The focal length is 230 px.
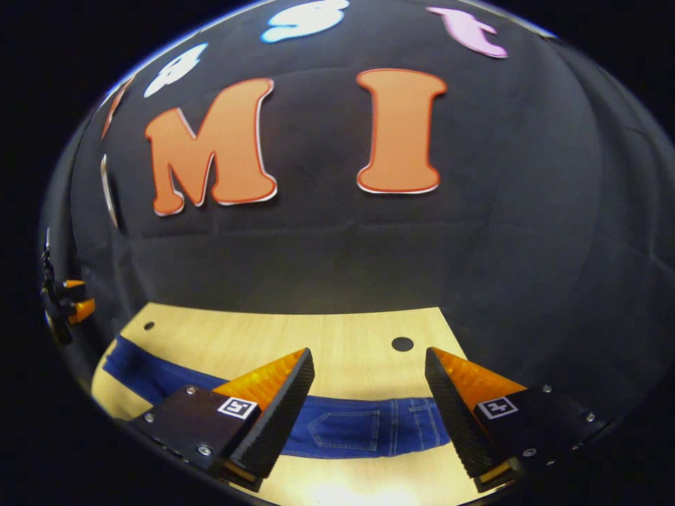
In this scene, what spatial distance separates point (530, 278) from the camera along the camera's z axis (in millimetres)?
328

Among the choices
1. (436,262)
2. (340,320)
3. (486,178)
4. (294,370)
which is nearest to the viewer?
(294,370)

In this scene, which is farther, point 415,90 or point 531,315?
point 531,315

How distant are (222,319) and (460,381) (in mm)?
652

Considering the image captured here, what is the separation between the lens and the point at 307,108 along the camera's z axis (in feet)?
0.809

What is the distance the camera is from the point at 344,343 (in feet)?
1.536

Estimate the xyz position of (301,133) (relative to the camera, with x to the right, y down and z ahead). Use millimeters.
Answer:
(-56, -188, 273)

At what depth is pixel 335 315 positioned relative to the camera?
22.14 inches

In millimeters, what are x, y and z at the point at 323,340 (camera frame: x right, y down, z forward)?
(-38, 226, 482)

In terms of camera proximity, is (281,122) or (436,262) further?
(436,262)

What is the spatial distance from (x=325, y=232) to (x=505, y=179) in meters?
0.327

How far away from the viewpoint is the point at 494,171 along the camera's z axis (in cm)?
27.6

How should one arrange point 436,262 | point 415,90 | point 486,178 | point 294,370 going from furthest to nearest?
point 436,262, point 486,178, point 415,90, point 294,370

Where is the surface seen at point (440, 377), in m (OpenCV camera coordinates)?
(0.057, 0.082, 0.101)

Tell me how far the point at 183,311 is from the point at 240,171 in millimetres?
603

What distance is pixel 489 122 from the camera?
22.5 centimetres

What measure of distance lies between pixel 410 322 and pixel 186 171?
1.981 ft

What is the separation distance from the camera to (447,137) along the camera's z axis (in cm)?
25.5

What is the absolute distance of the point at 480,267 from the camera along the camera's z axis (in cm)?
35.0

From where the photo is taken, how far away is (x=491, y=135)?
0.780 ft

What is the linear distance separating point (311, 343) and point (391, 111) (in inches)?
20.56

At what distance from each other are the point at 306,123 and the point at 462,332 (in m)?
0.565

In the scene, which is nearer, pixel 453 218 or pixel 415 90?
pixel 415 90
